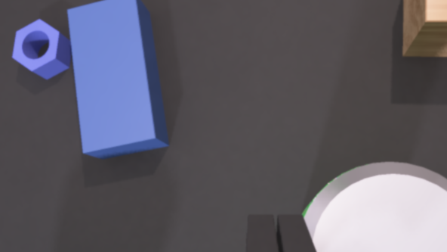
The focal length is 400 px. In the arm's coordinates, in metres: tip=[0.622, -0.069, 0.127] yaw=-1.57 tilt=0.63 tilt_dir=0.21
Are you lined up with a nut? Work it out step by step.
Nut: at (33, 44)
Where the gripper would land if it went straight down: (286, 232)
Offset right in the image ≈ -0.174 m
Offset up in the image ≈ 0.131 m
Image right, in the arm's axes = (cos(yaw), sin(yaw)) = (cos(-1.57), sin(-1.57)) = (0.001, -1.000)
Image up, in the arm's axes = (-sin(yaw), cos(yaw)) = (1.000, 0.001)
Move = offset right × image right + offset up × image up = -0.174 × (0.001, -1.000) + 0.131 × (1.000, 0.001) = (0.131, 0.174) m
Target = tip + move = (0.622, -0.069) + (0.131, 0.174) = (0.753, 0.105) m
Length of the move = √(0.131² + 0.174²) = 0.218 m
Lined up (within 0.02 m)? 0.218 ≥ 0.02, so no
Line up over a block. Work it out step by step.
Block: at (440, 19)
Where the gripper would land if it went straight down: (286, 232)
Offset right in the image ≈ 0.081 m
Offset up in the image ≈ 0.109 m
Image right, in the arm's axes = (cos(yaw), sin(yaw)) = (cos(-1.57), sin(-1.57)) = (0.001, -1.000)
Image up, in the arm's axes = (-sin(yaw), cos(yaw)) = (1.000, 0.001)
Move = offset right × image right + offset up × image up = 0.081 × (0.001, -1.000) + 0.109 × (1.000, 0.001) = (0.109, -0.081) m
Target = tip + move = (0.622, -0.069) + (0.109, -0.081) = (0.731, -0.150) m
Length of the move = √(0.109² + (-0.081)²) = 0.136 m
Lined up to begin with (within 0.02 m)? 0.136 ≥ 0.02, so no
